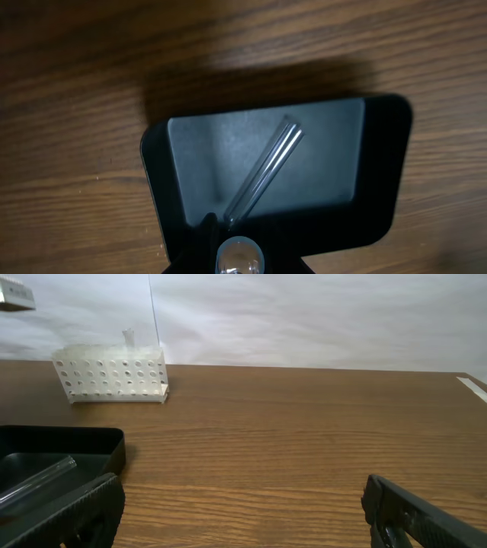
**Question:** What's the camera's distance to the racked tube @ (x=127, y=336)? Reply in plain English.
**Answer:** Around 44 centimetres.

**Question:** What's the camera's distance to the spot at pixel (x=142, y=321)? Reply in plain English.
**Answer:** Around 57 centimetres.

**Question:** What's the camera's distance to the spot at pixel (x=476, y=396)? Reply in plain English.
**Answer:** Around 52 centimetres.

